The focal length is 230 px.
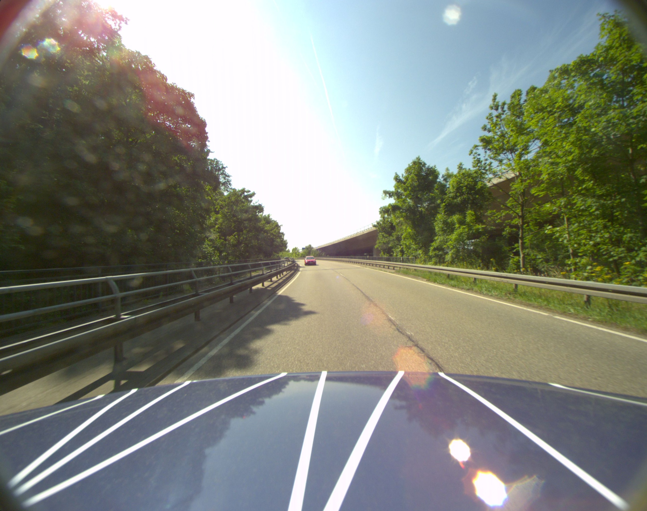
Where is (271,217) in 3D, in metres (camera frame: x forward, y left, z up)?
(72.09, 17.00, 12.74)

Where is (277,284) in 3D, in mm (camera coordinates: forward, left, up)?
(12976, 2698, -1493)

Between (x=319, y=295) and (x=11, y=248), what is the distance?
9.51 metres

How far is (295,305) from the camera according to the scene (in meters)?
7.64

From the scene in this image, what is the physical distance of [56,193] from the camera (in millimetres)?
8877

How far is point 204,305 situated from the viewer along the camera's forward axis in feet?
16.6

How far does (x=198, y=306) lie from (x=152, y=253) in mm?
12224

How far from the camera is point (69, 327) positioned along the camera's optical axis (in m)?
4.94

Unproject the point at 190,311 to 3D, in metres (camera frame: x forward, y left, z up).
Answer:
(4.42, 2.62, -1.03)

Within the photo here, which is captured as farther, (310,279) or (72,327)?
(310,279)

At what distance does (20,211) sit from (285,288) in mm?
19663

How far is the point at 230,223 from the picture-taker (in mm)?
29083

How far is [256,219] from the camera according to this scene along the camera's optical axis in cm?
2924

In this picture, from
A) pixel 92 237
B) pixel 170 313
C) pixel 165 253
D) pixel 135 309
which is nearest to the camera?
pixel 170 313

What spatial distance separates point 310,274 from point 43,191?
1533 centimetres

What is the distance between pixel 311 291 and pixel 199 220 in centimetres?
1504

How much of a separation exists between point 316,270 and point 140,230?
15565 mm

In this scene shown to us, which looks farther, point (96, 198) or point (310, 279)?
point (310, 279)

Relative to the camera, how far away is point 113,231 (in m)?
11.1

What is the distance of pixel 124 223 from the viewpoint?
12.4 meters

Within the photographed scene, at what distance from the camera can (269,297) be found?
893 centimetres

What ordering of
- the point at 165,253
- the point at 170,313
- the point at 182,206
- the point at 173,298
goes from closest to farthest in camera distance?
the point at 170,313
the point at 173,298
the point at 165,253
the point at 182,206

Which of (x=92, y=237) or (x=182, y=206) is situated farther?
(x=182, y=206)
